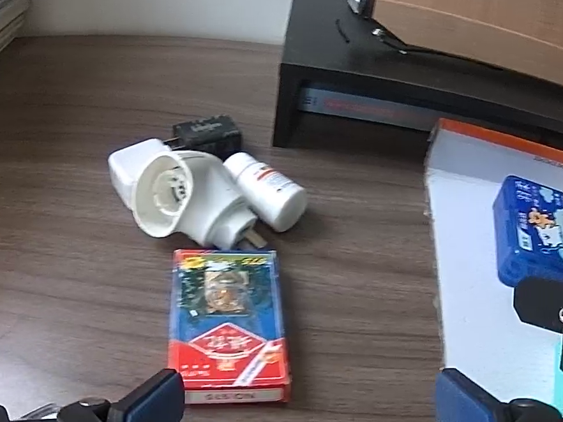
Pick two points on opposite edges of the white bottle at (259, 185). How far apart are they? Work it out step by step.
True size ~ 6.3 cm
Edge pixels: (226, 159), (299, 218)
Size in pixels = sqrt((299 - 226)**2 + (218 - 159)**2) = 94 px
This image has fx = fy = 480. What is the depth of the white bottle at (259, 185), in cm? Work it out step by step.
Distance = focal length * true size / size in pixels = 480 * 6.3 / 94 = 32.2 cm
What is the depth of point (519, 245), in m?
0.29
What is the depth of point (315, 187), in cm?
34.8
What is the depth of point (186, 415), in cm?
22.4
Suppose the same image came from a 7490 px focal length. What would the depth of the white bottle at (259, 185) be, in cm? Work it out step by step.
Distance = focal length * true size / size in pixels = 7490 * 6.3 / 94 = 502.0 cm
